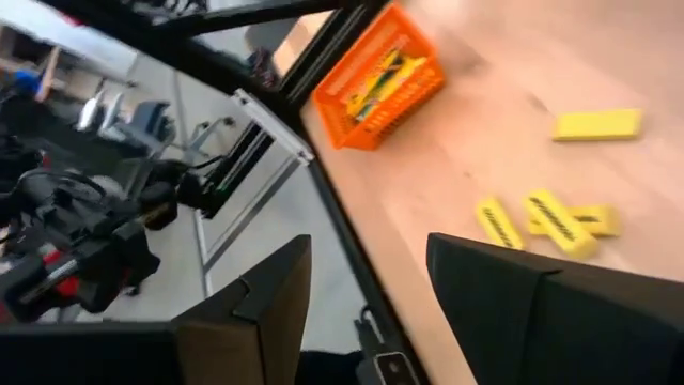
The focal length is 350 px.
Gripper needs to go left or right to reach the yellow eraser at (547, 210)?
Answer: Right
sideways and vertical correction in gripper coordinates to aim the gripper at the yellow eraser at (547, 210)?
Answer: Right by 152 millimeters; down by 53 millimeters
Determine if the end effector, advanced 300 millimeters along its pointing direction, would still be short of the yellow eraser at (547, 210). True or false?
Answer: False
